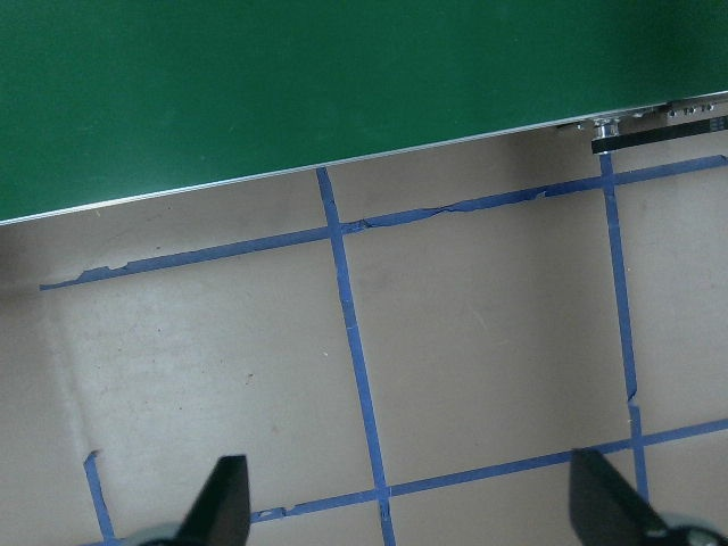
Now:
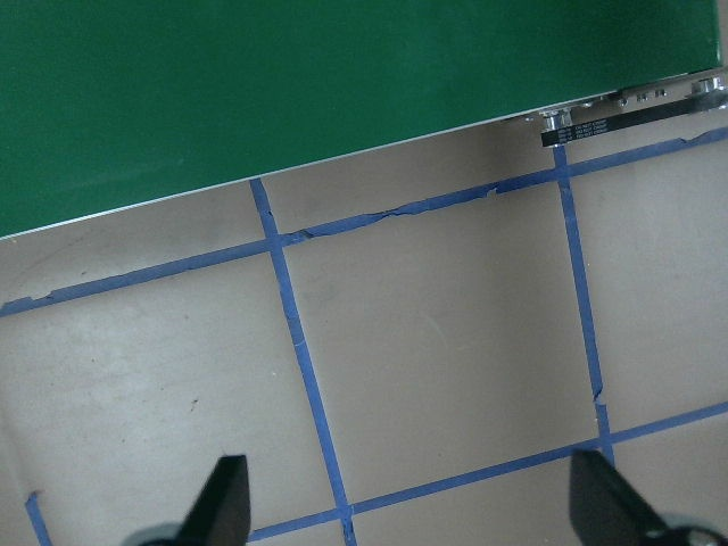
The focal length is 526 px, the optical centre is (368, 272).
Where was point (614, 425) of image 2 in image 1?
[647, 428]
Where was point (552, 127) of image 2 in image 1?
[602, 136]
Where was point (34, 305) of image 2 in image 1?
[111, 274]
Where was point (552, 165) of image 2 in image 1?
[598, 173]
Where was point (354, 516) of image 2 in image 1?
[391, 498]
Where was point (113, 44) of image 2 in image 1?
[214, 38]
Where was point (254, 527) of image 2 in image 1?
[296, 502]
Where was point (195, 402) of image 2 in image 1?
[250, 376]
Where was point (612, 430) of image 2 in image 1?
[644, 432]
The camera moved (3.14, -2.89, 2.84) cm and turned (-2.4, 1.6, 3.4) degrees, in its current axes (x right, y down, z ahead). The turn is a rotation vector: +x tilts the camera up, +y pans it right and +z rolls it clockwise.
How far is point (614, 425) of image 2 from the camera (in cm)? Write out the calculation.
Match in image 1: (647, 428)
Lens distortion: small
Corrected for the turn = (647, 428) rotated by (2.4, -1.6, -3.4) degrees = (633, 386)
Disparity in y = 386 − 425 = -39 px
Pixels from centre = 386 − 272 = 114 px
Depth = (focal length × move down − pixels from centre × move ahead) / disparity = (526 × (-2.89) − 114 × 2.84) / (-39) = (-1520.14 − 323.76) / (-39) = -1843.9 / (-39) = 47.3 cm
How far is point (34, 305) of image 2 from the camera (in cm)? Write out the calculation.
Match in image 1: (111, 274)
Lens distortion: small
Corrected for the turn = (111, 274) rotated by (2.4, -1.6, -3.4) degrees = (92, 268)
Disparity in x = 92 − 34 = 58 px
Pixels from centre = 92 − 368 = -276 px
Depth = (focal length × move right − pixels from centre × move ahead) / disparity = (526 × 3.14 − (-276) × 2.84) / 58 = (1651.64 − (-783.84)) / 58 = 2435.48 / 58 = 42.0 cm
